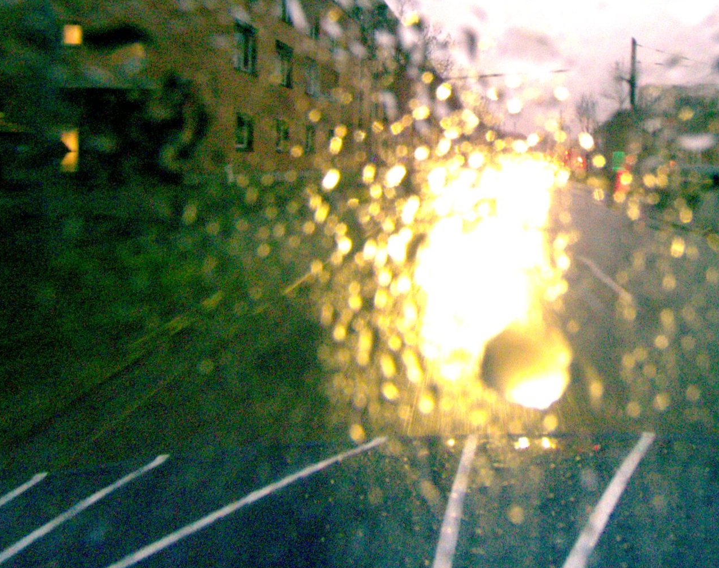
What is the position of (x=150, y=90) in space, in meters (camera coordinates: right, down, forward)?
(-7.82, -7.47, 20.99)

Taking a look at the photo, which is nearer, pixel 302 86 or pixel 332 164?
pixel 302 86

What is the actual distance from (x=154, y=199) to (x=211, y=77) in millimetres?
6357

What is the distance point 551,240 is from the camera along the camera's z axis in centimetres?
1014

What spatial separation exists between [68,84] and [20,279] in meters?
17.9

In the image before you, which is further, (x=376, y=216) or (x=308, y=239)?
(x=376, y=216)

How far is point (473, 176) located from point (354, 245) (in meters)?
6.24

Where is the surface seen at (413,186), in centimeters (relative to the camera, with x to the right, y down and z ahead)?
(284, -502, 2668)

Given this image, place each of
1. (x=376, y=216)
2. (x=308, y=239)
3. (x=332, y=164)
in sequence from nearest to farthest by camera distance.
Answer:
(x=308, y=239) < (x=376, y=216) < (x=332, y=164)

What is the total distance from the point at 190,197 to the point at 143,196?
4.78ft

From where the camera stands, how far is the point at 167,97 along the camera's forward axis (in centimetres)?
2087

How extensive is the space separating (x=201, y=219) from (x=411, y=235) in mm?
4668

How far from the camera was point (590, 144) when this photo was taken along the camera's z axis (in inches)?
1662

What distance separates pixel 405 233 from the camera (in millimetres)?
11702

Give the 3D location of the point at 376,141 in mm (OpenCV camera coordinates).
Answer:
(1505, -12074, 43683)

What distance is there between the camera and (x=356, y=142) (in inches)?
1463

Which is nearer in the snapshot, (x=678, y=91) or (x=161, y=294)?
(x=161, y=294)

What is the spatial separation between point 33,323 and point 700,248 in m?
9.82

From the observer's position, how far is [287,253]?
9.19 m

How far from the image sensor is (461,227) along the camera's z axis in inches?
599

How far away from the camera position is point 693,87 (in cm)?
1910

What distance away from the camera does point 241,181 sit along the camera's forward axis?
22727mm

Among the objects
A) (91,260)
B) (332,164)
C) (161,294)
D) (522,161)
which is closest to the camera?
(161,294)
